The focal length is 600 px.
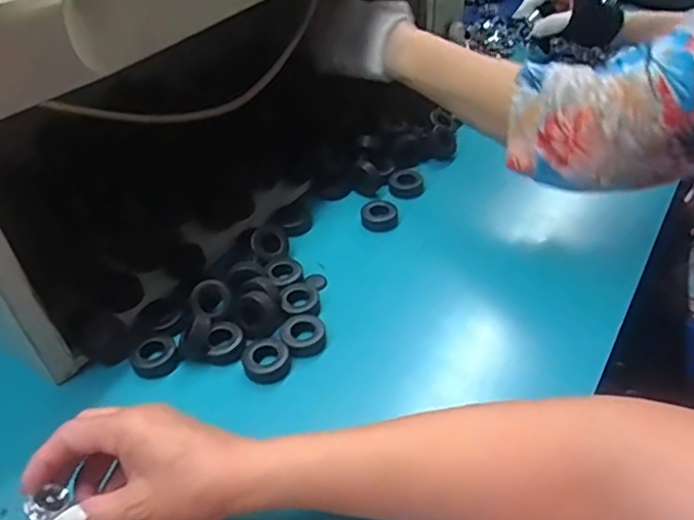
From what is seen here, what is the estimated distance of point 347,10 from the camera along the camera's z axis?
27.68 inches

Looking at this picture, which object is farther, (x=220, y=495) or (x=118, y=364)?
(x=118, y=364)

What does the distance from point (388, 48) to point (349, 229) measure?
224mm

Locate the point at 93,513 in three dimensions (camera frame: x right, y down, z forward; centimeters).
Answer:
(-14.0, 14.1, 33.1)

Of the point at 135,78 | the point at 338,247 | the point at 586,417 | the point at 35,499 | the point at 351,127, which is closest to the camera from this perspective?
the point at 586,417

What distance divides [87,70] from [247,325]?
8.87 inches

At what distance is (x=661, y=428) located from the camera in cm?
29.2

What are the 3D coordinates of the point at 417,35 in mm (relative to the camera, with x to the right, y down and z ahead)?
(76, -241, 653)

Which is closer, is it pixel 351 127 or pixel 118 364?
pixel 118 364

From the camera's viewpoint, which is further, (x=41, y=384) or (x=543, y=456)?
(x=41, y=384)

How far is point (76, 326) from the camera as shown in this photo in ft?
1.622

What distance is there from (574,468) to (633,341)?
20.35 inches

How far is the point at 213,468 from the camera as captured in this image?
1.086 feet

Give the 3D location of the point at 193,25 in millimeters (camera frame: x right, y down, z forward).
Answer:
(-120, -183, 476)

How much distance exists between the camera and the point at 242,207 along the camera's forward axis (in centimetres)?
64.5

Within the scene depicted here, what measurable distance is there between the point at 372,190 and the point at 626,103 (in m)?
0.272

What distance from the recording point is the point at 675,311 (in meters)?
0.742

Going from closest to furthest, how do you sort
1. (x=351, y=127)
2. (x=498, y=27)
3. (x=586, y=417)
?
(x=586, y=417) → (x=351, y=127) → (x=498, y=27)

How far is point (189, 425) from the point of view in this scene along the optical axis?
356 mm

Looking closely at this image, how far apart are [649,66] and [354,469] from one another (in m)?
0.405

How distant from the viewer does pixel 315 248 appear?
0.602m

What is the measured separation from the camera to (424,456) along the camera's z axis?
0.334 meters

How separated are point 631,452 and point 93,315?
40.9 centimetres
